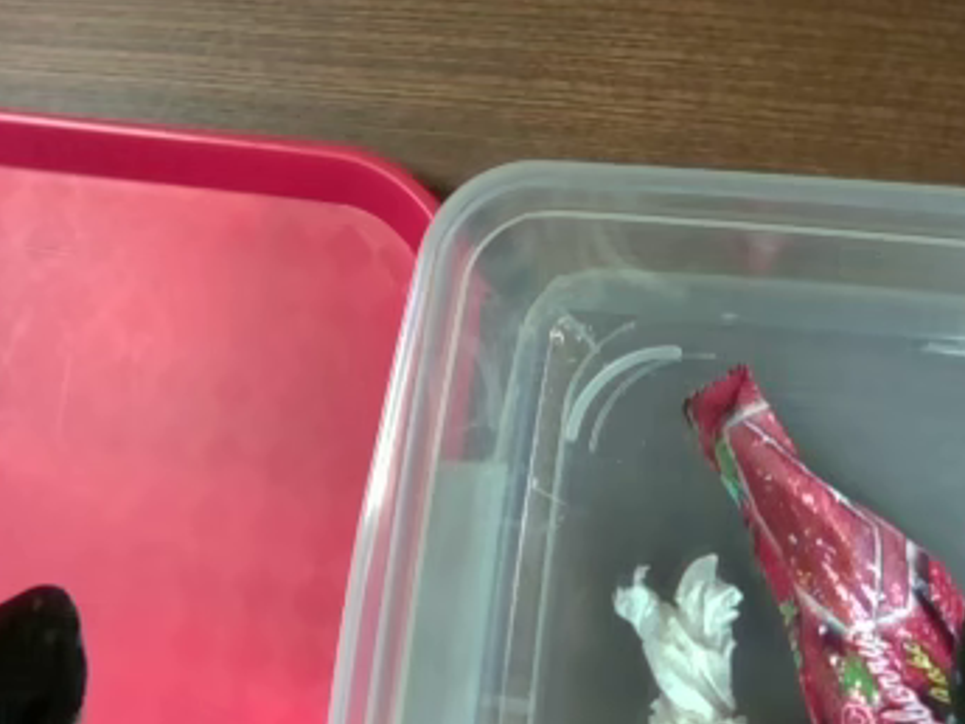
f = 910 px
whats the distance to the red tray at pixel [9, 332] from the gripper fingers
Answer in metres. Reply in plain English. It's 0.238 m.
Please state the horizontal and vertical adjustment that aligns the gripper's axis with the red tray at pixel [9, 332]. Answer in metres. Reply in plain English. It's 0.155 m to the left and 0.052 m down.
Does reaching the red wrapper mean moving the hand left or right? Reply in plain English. I'm going with right.
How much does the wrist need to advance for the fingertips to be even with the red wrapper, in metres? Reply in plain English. That'd be 0.093 m.
